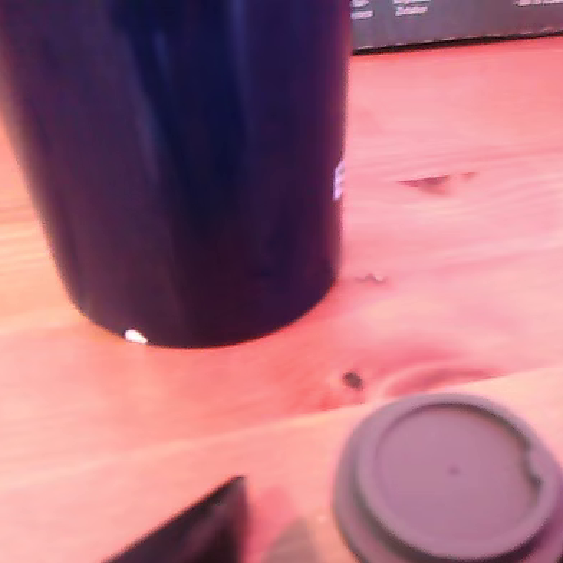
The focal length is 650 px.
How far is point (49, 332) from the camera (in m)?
0.169
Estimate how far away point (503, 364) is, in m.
0.169
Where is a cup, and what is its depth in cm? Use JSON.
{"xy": [175, 125], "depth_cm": 12.4}
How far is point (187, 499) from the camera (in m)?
0.138
